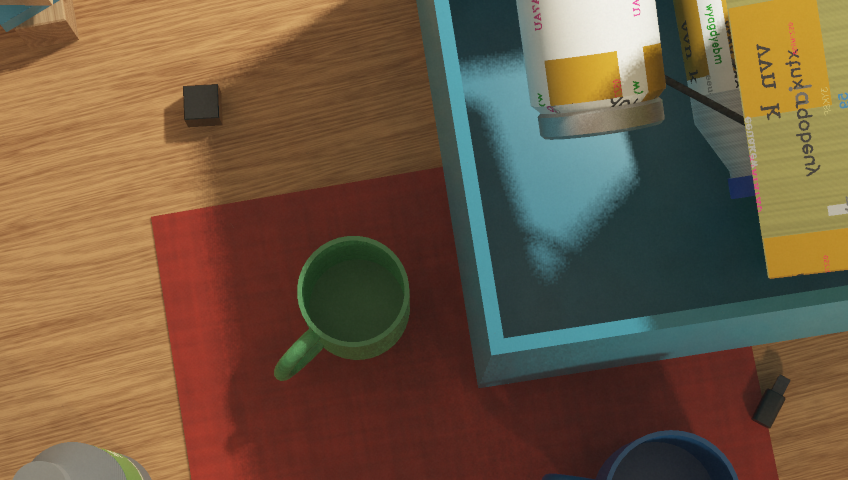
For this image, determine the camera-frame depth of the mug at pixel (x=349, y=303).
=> Depth: 1.23 metres.
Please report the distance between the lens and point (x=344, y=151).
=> Point (x=344, y=151) sits about 1.25 metres away.
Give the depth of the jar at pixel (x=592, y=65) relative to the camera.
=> About 1.04 metres from the camera.
